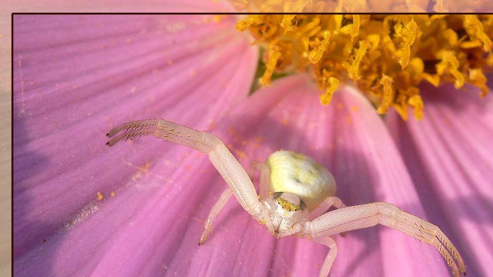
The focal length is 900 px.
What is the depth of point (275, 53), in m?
0.047
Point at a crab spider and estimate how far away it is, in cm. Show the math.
Location: (291, 196)
Endpoints: (117, 126), (464, 265)
Apparent span = √((464 - 117)² + (265 - 126)²) = 374 px
Actual span ≈ 1.8 cm
Depth = focal length · actual span / apparent span = 900 · 1.8 / 374 = 4.3 cm
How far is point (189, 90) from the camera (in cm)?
4.8
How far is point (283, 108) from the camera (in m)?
0.049
